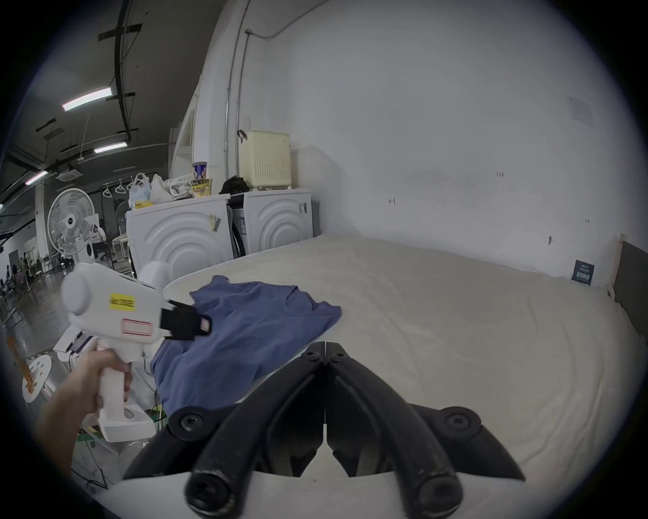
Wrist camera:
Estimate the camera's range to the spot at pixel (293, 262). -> 79 centimetres.
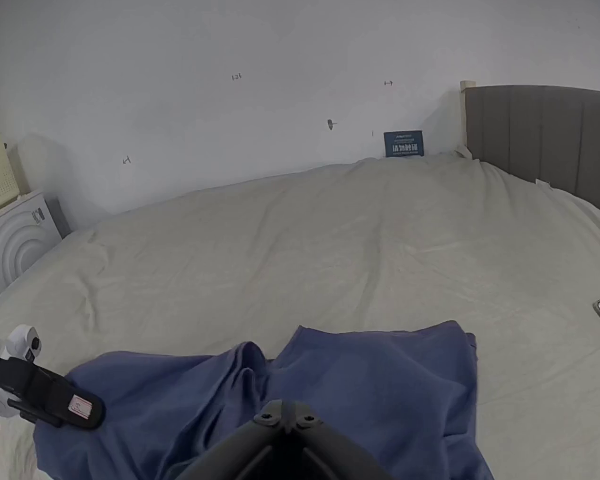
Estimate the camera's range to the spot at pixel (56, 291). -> 49 centimetres.
